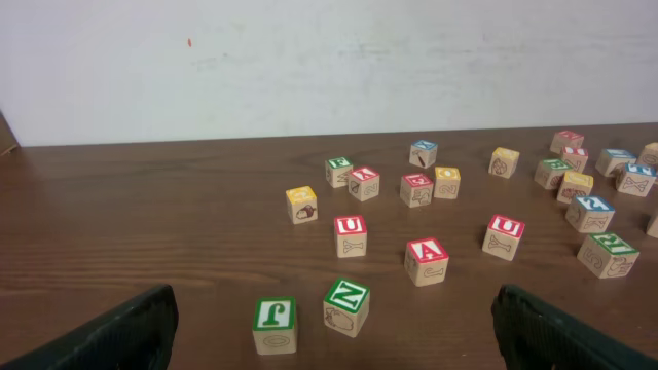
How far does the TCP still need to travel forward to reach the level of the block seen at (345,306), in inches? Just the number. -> 4.7
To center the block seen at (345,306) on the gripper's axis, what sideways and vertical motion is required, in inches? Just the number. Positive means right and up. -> [0.5, -4.9]
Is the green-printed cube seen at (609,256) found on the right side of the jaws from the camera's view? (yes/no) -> Yes.
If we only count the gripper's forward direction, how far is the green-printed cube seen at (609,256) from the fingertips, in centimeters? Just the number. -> 17.0
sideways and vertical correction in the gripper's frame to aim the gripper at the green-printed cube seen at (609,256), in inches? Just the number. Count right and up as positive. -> [9.9, -4.6]
